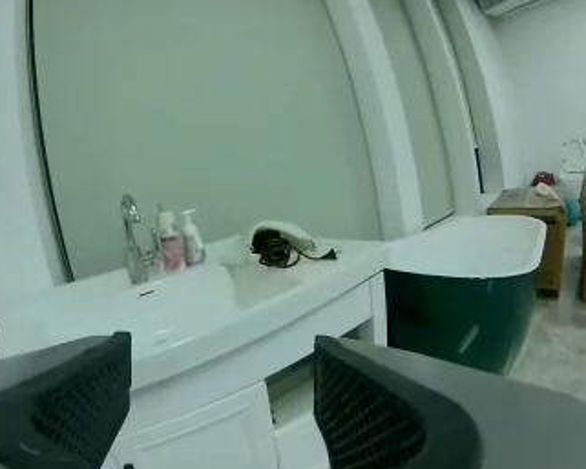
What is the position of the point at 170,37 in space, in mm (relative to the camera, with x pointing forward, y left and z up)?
(877, 460, 811)

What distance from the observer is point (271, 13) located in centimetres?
115.6

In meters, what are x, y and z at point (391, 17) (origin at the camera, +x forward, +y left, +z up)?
(1.773, -0.851, 1.592)

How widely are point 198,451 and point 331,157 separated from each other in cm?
130.3

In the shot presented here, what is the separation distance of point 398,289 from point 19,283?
1.137 m

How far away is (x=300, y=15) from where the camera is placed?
126.7 cm

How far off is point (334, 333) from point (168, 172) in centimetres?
77.4

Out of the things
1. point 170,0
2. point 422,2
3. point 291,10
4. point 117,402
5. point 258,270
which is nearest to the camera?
point 117,402

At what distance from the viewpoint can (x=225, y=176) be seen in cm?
106.6

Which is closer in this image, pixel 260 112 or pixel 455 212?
pixel 260 112

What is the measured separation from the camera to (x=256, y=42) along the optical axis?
1116 mm

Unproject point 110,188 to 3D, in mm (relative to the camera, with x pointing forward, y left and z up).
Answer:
(804, 625, 151)

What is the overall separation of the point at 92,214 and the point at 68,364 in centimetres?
95.2

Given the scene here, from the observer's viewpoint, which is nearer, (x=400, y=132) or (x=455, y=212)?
(x=400, y=132)

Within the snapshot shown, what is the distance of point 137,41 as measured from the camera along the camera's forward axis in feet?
2.623

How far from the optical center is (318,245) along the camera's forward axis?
2.609ft

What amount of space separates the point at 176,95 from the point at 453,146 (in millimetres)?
2083

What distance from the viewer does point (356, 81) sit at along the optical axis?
1.457m

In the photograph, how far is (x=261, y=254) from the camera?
72.3cm

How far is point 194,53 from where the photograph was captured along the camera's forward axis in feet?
3.097

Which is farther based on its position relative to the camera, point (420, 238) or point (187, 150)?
point (420, 238)

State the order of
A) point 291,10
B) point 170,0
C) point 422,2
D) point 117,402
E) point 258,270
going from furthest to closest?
point 422,2
point 291,10
point 170,0
point 258,270
point 117,402

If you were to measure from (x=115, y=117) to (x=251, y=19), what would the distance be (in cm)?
82.9
